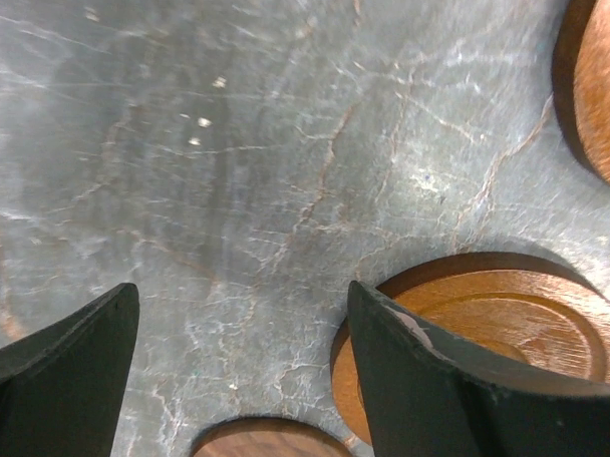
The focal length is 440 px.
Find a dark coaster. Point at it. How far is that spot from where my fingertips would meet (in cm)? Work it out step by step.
Where the fingertips would meet: at (240, 291), depth ~ 14.9 cm
Dark coaster: at (271, 451), depth ~ 21.1 cm
Ahead = object depth - fingertip depth = 21.1 - 14.9 = 6.2 cm
Right of the fingertips ~ 1.4 cm
Down from the fingertips ~ 8.7 cm
Total distance = sqrt(ahead**2 + right**2 + down**2) = sqrt(6.2**2 + 1.4**2 + 8.7**2) = 10.8 cm
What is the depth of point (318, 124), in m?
0.136
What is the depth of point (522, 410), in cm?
5.6
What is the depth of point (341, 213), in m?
0.150
